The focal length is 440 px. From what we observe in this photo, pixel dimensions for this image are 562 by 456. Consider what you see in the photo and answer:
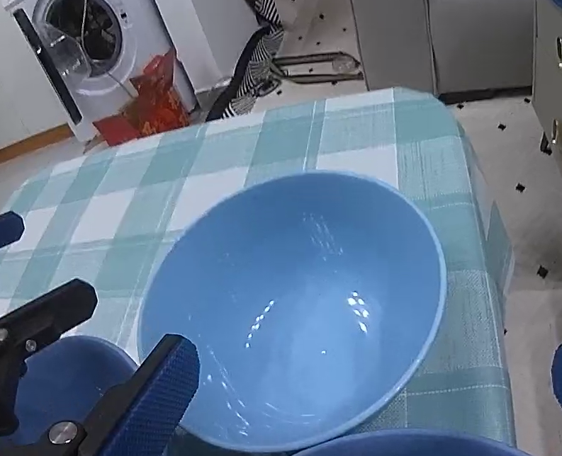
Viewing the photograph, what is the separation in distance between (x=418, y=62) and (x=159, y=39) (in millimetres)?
836

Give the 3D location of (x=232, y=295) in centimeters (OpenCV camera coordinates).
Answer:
(-3.1, 4.1, 26.5)

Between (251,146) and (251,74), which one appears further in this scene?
(251,74)

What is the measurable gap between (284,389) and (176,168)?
302 millimetres

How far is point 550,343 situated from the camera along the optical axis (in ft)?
1.91

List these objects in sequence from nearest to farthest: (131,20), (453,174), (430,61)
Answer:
(453,174)
(430,61)
(131,20)

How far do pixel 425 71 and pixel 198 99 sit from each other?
80.4 centimetres

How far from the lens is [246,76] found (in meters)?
1.49

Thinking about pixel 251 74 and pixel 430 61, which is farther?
pixel 251 74

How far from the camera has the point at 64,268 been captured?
0.43 m

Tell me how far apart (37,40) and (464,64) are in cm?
115.7

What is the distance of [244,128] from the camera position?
476mm

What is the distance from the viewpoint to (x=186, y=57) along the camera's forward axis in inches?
53.07

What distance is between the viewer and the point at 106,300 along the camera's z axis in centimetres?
37.4

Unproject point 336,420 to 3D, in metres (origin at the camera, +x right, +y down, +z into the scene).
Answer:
(0.025, 0.101, 0.211)

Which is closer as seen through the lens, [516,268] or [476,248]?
[476,248]

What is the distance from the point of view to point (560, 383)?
84 mm

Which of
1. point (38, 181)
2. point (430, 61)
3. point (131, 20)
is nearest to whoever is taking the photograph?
point (38, 181)

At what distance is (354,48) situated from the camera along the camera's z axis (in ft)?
4.75

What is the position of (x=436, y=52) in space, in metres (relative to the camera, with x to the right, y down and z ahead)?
(0.360, -0.430, 0.941)

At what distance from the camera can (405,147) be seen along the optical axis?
36.7cm

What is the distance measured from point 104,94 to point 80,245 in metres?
1.18

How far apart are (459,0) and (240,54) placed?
894mm
